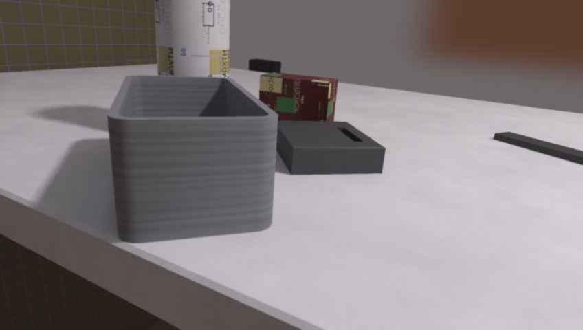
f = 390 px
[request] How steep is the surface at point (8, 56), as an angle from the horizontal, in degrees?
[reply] 90
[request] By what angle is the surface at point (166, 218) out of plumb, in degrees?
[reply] 0
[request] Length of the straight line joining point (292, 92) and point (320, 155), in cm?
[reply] 11.3
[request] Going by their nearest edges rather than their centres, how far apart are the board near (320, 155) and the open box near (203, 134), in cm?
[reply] 2.9
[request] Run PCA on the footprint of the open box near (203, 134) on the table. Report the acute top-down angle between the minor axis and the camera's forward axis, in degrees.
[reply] 72
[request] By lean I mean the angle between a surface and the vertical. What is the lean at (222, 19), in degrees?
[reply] 0
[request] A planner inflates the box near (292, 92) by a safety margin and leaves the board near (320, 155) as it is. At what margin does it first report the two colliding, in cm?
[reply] 1.8
